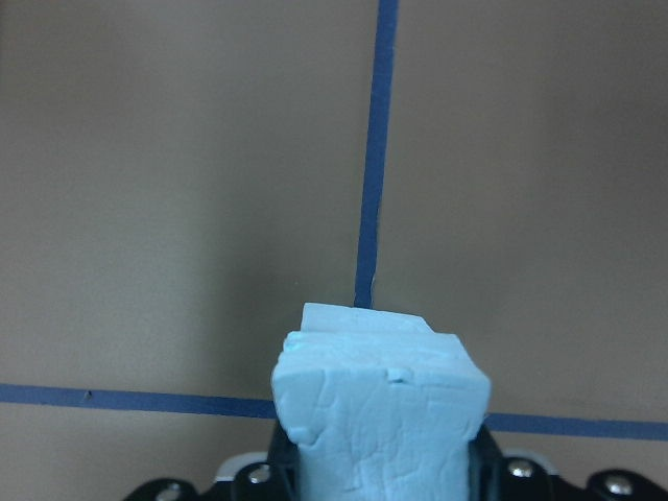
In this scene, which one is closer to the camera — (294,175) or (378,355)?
(378,355)

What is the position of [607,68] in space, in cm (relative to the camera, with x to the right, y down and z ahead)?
(13.7, -9.3, 24.4)

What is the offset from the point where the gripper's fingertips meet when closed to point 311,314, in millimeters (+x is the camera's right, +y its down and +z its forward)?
(-25, -27, 79)

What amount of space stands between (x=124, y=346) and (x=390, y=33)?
0.690 feet

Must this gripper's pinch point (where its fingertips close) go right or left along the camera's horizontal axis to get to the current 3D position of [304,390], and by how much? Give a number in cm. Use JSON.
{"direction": "left", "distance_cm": 2.1}

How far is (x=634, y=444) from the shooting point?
0.853 ft

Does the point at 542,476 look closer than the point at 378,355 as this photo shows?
Yes

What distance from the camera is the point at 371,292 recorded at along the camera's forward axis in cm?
25.2

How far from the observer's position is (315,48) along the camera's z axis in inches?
9.52

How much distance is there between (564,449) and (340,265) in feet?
0.51

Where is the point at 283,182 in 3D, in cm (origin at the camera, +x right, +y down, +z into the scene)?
(-2.7, -3.6, 24.7)

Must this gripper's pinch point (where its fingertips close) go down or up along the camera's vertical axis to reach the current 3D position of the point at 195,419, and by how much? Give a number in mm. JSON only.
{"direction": "down", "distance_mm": 31}

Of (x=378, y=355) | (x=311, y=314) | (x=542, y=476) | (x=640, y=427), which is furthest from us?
(x=640, y=427)

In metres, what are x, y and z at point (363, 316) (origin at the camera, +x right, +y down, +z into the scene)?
(0.013, 0.032, 0.240)

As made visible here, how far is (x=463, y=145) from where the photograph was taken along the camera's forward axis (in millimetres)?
246

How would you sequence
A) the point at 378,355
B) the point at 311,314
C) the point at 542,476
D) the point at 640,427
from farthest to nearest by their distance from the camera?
the point at 640,427 > the point at 311,314 > the point at 378,355 > the point at 542,476

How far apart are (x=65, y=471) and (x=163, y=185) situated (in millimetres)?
163

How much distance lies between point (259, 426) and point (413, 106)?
185mm

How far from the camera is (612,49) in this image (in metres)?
0.24

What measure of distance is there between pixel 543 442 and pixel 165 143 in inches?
9.95

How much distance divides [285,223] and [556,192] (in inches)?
5.52

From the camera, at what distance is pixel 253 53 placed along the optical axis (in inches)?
9.52

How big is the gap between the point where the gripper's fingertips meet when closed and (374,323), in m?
0.08

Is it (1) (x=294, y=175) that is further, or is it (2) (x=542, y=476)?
(1) (x=294, y=175)

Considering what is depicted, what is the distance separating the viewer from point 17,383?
0.26 metres

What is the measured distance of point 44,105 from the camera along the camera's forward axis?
243 mm

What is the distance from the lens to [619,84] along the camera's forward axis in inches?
9.62
